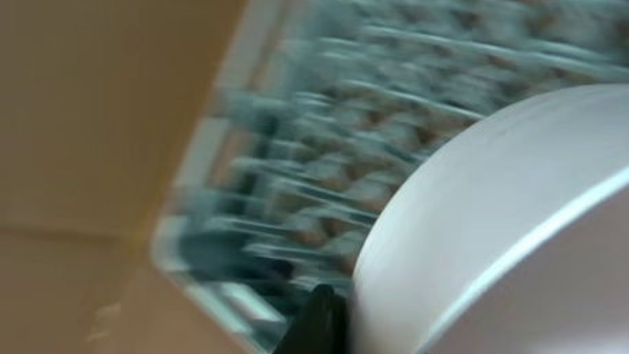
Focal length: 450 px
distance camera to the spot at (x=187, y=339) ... 530mm.
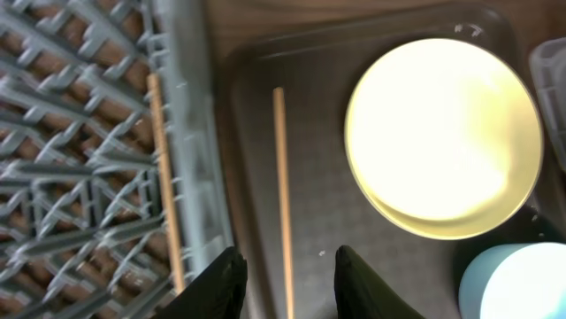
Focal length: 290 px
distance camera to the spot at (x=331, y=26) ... 285mm.
